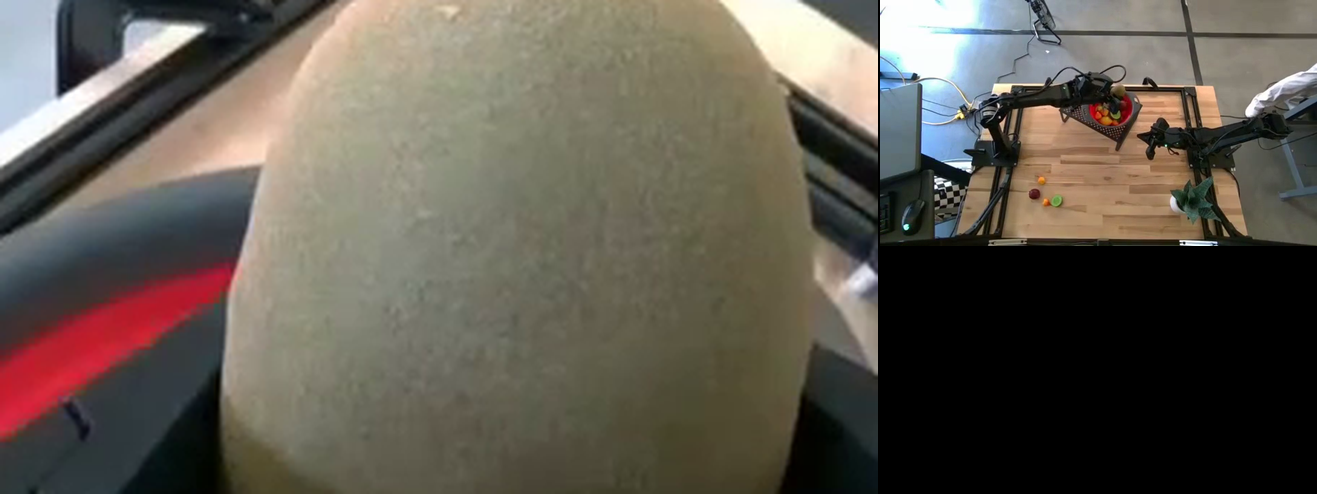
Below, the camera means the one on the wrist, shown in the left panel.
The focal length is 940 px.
**Question:** From the camera's viewpoint, is the red bowl at (10, 391) closer in than point (16, 110)?
**Answer:** yes

**Question:** Distance of the brown egg-shaped fruit at (512, 238) from the lens?
**Answer:** 0.07 metres

**Question:** dist point (206, 491) to the brown egg-shaped fruit at (512, 238)?
**Answer:** 0.04 metres

